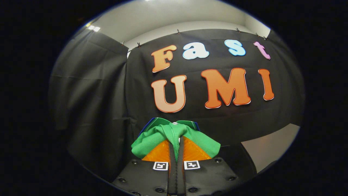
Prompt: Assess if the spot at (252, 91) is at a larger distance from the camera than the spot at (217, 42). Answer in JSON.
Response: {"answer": false}

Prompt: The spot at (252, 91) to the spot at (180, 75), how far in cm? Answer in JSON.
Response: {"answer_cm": 62.0}

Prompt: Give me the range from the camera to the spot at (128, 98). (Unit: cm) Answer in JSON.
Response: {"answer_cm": 80.4}

